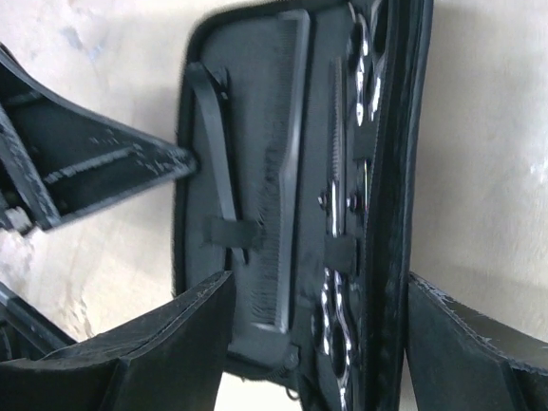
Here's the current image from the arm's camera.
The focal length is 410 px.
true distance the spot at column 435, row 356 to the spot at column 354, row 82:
13.5 centimeters
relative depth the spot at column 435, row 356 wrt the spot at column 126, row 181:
-14.2 centimeters
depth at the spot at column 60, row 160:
22.2 centimeters
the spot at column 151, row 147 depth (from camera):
24.2 centimeters
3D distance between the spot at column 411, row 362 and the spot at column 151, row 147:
18.3 centimeters
